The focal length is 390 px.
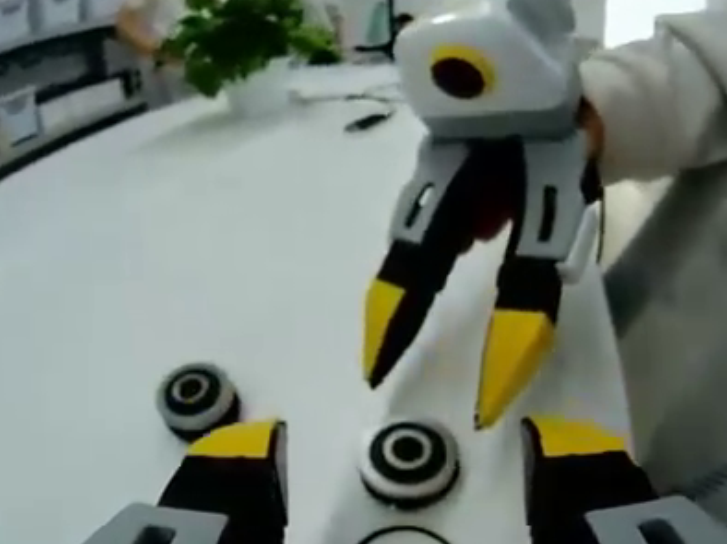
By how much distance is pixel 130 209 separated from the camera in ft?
1.365

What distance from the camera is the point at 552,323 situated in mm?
138

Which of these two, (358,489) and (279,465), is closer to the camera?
(279,465)

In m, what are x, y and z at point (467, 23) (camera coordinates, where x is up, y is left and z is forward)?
(0.093, -0.038, 0.122)

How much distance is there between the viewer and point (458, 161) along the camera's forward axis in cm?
18.2

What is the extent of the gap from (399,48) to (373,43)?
79.93 inches

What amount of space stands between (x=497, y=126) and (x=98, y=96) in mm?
2726

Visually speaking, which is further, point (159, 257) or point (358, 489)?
point (159, 257)

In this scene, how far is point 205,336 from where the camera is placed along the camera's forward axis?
236mm

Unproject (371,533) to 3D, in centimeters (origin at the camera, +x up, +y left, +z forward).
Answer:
(-10.7, -0.1, 13.5)

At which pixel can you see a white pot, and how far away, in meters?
[259,93], 0.732 meters

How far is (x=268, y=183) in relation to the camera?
0.447 meters

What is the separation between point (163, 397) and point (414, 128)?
0.586 metres

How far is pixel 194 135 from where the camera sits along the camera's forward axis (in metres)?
0.705

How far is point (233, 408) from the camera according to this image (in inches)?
7.14

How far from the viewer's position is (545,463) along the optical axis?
0.254 ft

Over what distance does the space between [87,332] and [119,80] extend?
2.672 m

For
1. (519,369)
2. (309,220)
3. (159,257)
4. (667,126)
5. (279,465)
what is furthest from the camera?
(309,220)
